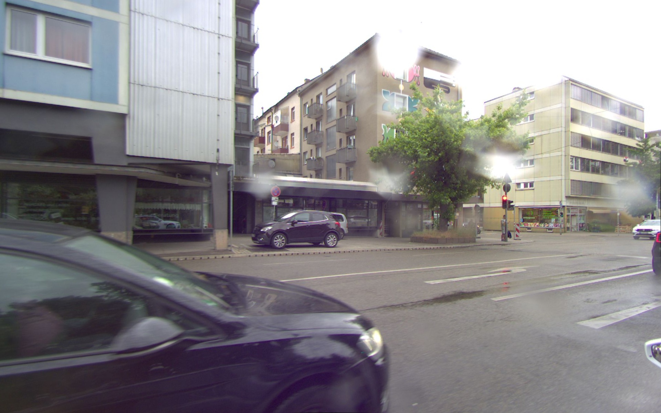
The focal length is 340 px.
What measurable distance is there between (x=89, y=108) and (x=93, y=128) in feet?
2.14

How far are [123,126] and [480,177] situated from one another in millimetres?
19156

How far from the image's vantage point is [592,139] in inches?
1850

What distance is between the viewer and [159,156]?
12.2 meters

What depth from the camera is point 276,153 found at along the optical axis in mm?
39132

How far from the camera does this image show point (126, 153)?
11686 mm

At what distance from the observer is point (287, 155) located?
131 ft

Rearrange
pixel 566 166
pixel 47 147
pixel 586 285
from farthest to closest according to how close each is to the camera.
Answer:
1. pixel 566 166
2. pixel 47 147
3. pixel 586 285

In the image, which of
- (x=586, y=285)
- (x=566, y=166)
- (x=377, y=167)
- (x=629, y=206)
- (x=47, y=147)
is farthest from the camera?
(x=629, y=206)

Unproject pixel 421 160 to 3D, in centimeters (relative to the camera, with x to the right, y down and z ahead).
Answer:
(485, -253, 1848)

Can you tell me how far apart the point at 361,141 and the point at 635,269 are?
885 inches

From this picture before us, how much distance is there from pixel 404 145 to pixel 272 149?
96.4 feet

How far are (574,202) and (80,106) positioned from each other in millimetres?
53392

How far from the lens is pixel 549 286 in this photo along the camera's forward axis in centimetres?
674

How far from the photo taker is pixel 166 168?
1539 centimetres

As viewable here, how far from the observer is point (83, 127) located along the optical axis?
1110cm

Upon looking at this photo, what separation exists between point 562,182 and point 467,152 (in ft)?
111

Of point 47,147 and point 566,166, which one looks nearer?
point 47,147

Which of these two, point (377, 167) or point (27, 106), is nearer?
point (27, 106)

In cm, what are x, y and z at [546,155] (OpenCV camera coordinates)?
(2820, -684, 4467)

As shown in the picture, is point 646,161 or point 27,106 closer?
point 27,106

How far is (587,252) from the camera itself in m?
12.7

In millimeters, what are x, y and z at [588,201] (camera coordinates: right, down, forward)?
(35477, -957, 47141)
